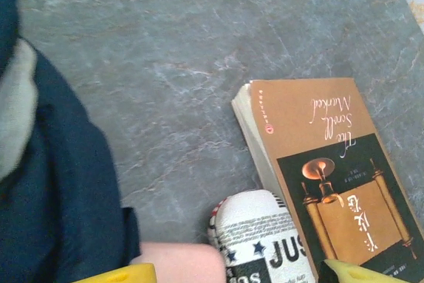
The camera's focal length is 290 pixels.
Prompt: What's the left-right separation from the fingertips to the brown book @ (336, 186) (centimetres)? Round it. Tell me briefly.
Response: Something like 8 centimeters right.

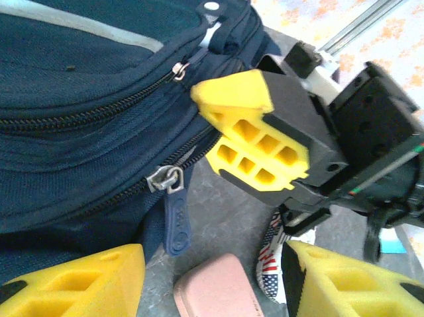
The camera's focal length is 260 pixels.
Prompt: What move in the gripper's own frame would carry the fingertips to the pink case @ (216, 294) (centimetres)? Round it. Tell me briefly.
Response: Roughly 0 centimeters right, 14 centimeters down and 9 centimeters forward.

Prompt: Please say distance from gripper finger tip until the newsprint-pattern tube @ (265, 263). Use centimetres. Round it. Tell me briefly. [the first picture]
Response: 9 centimeters.

